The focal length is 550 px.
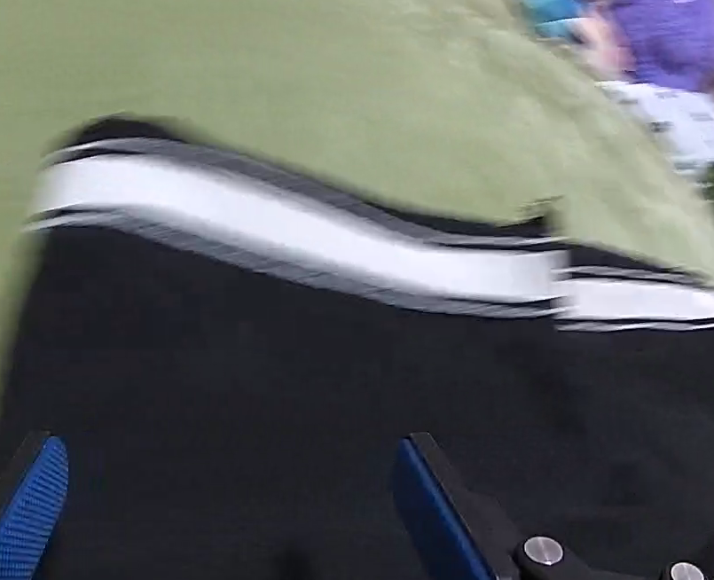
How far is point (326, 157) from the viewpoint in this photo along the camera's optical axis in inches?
14.59

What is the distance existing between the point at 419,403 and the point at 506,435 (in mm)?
54

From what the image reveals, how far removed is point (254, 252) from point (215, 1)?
14.12 inches

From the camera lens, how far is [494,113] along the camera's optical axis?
57.8cm

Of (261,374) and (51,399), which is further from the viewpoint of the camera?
(261,374)

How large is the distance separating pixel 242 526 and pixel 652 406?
0.292m

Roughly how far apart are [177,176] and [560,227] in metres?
0.358

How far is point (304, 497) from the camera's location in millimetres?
201

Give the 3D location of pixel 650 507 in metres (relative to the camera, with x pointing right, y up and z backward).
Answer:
(0.191, -0.129, -0.286)

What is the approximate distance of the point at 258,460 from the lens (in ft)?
0.662

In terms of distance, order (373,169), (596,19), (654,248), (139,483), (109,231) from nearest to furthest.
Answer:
1. (139,483)
2. (109,231)
3. (373,169)
4. (654,248)
5. (596,19)

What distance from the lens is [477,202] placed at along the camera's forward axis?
0.429 m

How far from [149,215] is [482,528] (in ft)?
0.646

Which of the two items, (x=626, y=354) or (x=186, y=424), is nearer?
(x=186, y=424)

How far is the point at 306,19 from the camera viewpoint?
52.7 centimetres

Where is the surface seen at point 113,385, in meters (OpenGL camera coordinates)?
(-0.093, -0.037, -0.193)

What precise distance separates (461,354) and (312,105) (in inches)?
9.23

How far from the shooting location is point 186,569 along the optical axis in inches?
6.37

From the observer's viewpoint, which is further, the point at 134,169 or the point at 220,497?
the point at 134,169

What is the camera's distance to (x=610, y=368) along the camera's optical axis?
0.335m

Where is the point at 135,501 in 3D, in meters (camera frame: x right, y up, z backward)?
(-0.075, -0.075, -0.169)

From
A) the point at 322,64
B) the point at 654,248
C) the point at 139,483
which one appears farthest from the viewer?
the point at 654,248

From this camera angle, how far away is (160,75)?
0.352 meters
